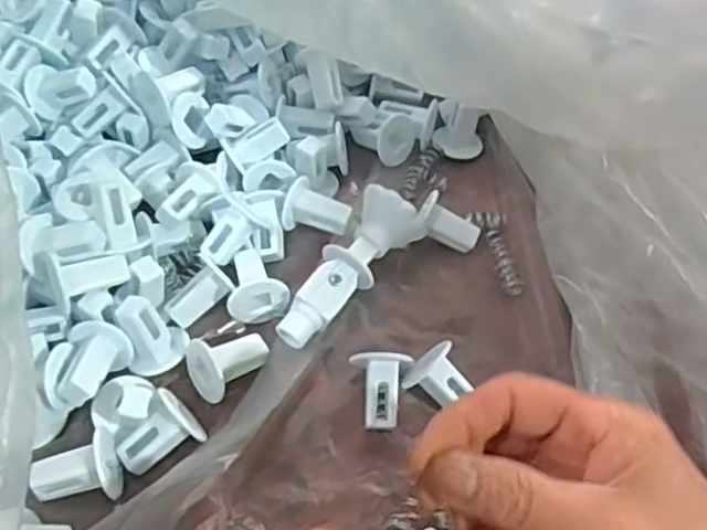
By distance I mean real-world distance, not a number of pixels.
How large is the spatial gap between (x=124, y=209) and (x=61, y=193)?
4.1 cm

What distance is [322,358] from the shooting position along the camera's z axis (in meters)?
0.40

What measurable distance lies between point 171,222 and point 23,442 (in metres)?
0.15

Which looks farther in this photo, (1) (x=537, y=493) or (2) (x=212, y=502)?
(2) (x=212, y=502)

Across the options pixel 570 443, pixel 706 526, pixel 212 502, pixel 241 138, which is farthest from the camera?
pixel 241 138

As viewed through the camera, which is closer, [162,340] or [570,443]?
[570,443]

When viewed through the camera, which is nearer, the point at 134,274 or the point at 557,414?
the point at 557,414

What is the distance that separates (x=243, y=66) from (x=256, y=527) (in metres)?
0.27

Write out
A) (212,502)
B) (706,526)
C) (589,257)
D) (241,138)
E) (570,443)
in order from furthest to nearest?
(241,138) → (589,257) → (212,502) → (570,443) → (706,526)

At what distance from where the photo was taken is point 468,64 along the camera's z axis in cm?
37.9

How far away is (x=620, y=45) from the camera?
0.36 m

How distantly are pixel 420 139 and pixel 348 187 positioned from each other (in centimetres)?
5.6

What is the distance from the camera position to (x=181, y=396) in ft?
1.23

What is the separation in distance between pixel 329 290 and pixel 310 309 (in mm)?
14

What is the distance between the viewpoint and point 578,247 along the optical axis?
39.1 cm

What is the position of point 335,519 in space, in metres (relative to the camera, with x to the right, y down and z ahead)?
(-0.009, 0.120, 0.350)

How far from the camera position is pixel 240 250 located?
41.5 centimetres

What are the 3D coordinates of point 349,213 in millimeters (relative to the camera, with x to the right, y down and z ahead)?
(-2, -29, 421)

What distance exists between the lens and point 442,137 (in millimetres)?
480

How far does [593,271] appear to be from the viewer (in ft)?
1.27

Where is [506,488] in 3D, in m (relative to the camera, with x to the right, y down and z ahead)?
(0.051, 0.075, 0.248)

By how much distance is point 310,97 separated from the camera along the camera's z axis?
462mm

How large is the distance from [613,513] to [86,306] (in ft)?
0.85
